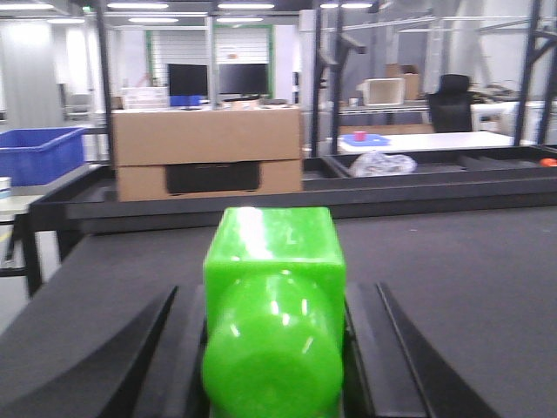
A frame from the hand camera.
Question: Find the depth of the spot at pixel (489, 287). (Unit: cm)
Answer: 77.2 cm

Question: the spot at pixel (506, 340) or the spot at pixel (458, 387) nearer to camera
Answer: the spot at pixel (458, 387)

Question: Estimate the depth separation of the spot at pixel (315, 43) relative to the spot at pixel (36, 217). (Unit: cm)
Answer: 65.1 cm

Question: depth of the spot at pixel (219, 298)
(Unit: cm)
Answer: 9.6 cm

Question: Let me know the depth of the spot at pixel (42, 131). (Unit: cm)
Answer: 187.2 cm

